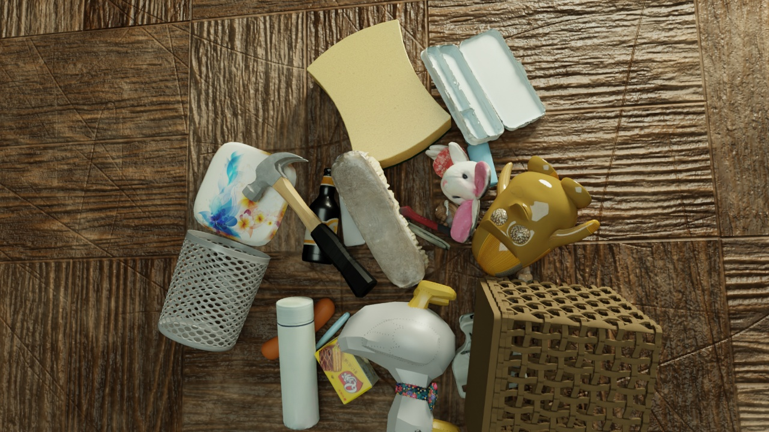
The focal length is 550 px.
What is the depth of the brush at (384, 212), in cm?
99.1
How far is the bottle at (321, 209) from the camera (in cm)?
104.7
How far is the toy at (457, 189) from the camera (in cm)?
97.8
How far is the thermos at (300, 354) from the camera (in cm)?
98.7
